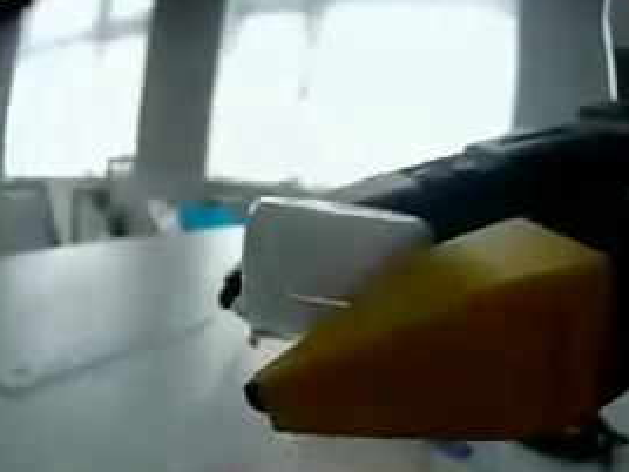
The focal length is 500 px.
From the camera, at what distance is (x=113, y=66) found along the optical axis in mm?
3335

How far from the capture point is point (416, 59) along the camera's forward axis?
2.547 metres

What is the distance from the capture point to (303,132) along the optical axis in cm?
281.9

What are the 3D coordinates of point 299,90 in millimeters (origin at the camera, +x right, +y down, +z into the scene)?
(-79, -851, 2815)

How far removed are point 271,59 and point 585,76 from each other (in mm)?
1750

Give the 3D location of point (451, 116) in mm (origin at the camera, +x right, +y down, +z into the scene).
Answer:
(710, -646, 2500)

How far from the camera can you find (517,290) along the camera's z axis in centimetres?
6.1

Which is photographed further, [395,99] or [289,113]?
[289,113]

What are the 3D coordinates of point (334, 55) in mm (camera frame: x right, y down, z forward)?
(120, -1041, 2722)

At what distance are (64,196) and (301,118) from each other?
2026mm

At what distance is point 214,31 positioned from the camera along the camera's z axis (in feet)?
9.834

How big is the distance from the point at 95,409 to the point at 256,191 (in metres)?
2.632

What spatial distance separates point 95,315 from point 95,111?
10.949 ft

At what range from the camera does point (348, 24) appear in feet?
8.772

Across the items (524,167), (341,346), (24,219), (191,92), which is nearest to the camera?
(341,346)

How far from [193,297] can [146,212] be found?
1.201 metres

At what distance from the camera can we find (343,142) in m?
2.733

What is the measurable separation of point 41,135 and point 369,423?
434.5cm

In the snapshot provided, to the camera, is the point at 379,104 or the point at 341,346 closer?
the point at 341,346

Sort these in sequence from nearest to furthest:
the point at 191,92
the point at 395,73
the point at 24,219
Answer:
1. the point at 24,219
2. the point at 395,73
3. the point at 191,92

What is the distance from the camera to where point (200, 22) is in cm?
303.0

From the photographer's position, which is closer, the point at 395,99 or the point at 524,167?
the point at 524,167

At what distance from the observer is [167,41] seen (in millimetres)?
3130
